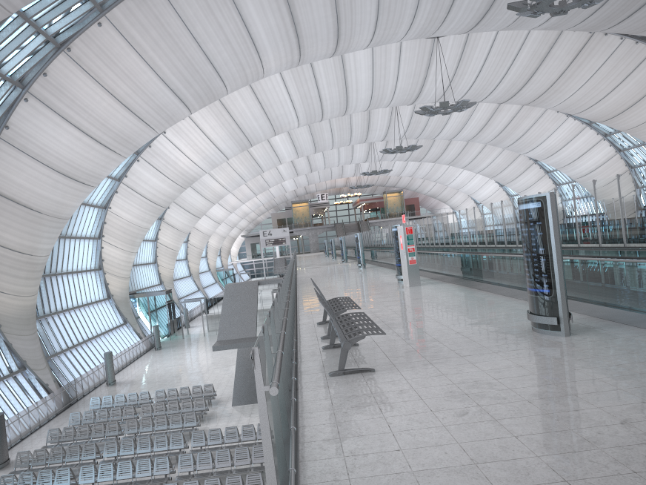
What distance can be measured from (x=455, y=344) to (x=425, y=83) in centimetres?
4190

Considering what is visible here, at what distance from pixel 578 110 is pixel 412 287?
3964 centimetres

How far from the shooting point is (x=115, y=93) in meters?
28.3

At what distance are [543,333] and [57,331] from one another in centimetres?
3340

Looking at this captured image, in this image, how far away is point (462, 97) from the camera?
51.8 m

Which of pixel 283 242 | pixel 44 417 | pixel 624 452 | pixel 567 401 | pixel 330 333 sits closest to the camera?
pixel 624 452

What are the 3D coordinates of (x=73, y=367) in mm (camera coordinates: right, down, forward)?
(-13706, 6863, 35929)

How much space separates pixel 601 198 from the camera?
1278 cm

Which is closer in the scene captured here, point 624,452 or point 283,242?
point 624,452

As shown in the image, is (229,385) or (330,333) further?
(229,385)

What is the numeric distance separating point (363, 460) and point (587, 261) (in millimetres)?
6871

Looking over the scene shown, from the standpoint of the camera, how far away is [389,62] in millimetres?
45251

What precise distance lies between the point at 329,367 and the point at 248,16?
2294 cm

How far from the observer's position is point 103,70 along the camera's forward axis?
27058 mm

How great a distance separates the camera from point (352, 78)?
46.1m

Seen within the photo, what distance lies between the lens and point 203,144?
154ft

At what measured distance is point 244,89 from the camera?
144ft

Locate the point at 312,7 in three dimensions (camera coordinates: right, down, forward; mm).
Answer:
(-437, -10243, 28643)

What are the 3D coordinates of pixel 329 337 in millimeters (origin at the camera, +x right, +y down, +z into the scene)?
(101, 1539, 10616)

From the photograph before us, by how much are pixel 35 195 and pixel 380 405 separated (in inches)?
1076

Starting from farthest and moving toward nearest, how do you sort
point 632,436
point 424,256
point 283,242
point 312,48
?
point 283,242 → point 312,48 → point 424,256 → point 632,436

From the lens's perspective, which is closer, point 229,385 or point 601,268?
point 601,268

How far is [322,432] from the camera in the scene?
5.39 meters
